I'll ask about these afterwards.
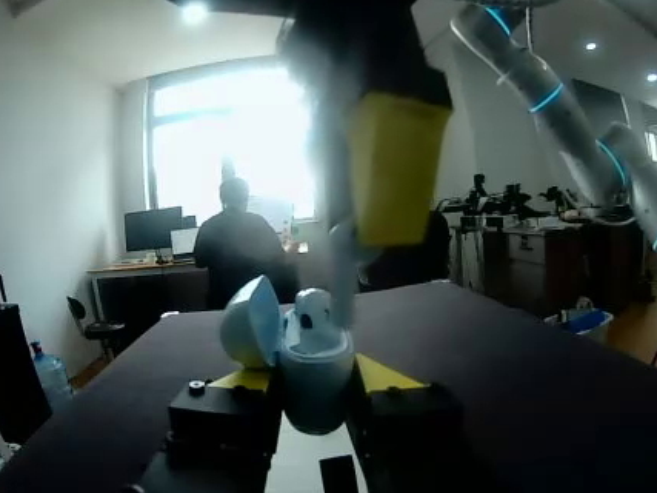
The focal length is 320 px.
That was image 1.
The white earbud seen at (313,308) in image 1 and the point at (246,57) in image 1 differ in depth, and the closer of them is the white earbud seen at (313,308) in image 1.
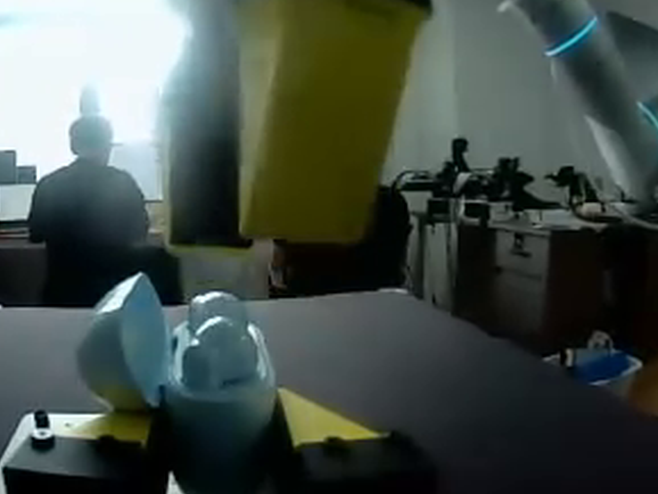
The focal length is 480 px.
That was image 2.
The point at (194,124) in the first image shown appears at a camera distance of 8.7ft.
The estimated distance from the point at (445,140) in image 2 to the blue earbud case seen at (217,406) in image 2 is 10.1ft.
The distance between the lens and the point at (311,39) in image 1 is 0.4ft.
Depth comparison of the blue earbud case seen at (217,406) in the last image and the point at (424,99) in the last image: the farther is the point at (424,99) in the last image.
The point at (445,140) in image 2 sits 9.8ft from the camera.
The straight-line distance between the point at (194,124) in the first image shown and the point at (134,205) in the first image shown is 3.1ft.
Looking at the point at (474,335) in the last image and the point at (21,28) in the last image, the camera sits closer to the point at (474,335) in the last image.
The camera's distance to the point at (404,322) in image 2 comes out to 2.1ft.
